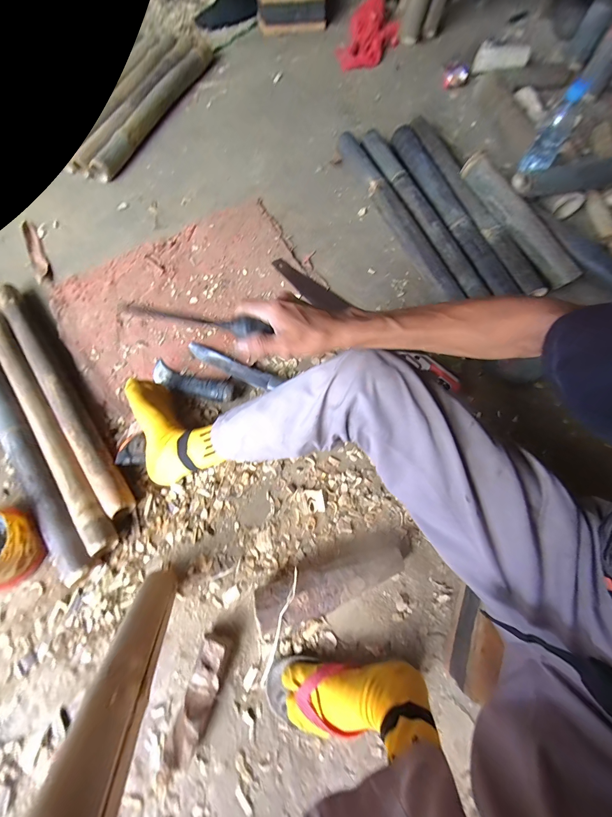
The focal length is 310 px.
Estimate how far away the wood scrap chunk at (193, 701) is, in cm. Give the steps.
Edge pixels: (222, 638), (173, 771)
Actual span across the line of sight ≈ 22.2 cm
Apparent span = √((222 - 173)² + (771 - 638)²) = 142 px
Depth = focal length × actual span / apparent span = 310 × 22.2 / 142 = 48.5 cm
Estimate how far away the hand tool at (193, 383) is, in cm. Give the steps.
Edge pixels: (153, 371), (235, 397)
Actual span across the line of sight ≈ 18.8 cm
Apparent span = √((235 - 153)² + (397 - 371)²) = 86 px
Depth = focal length × actual span / apparent span = 310 × 18.8 / 86 = 67.8 cm
